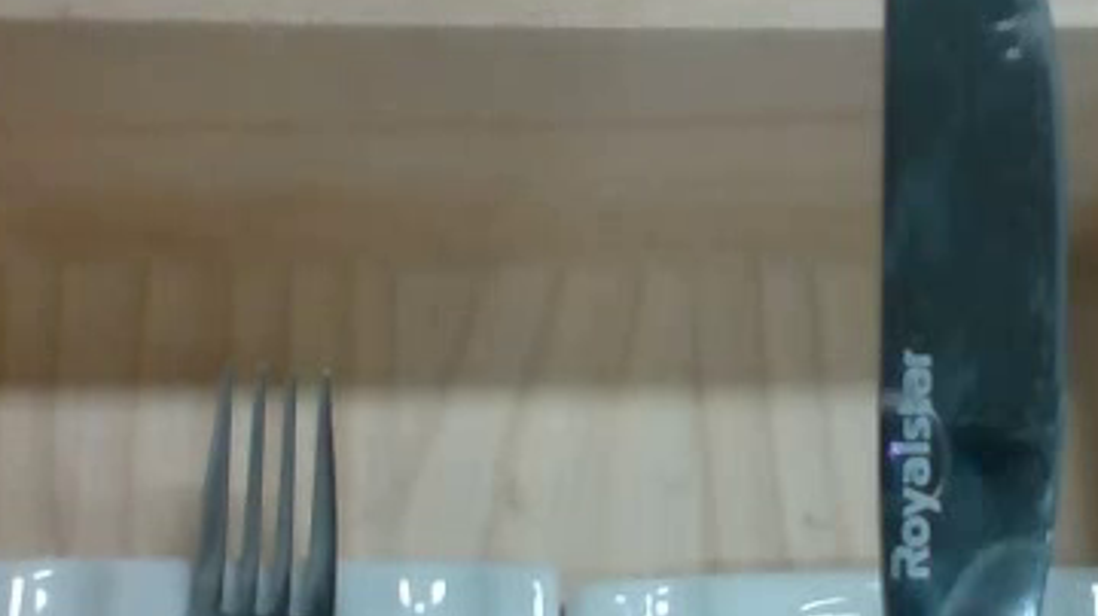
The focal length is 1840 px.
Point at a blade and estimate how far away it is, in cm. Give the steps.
Pixel: (968, 370)
Endpoints: (882, 312), (1062, 312)
Apparent size = 1062 - 882 = 180 px
Real size: about 1.7 cm
Depth = focal length * real size / apparent size = 1840 * 1.7 / 180 = 17.4 cm
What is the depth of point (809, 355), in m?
0.401
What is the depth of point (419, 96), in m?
0.340
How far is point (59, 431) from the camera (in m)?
0.384
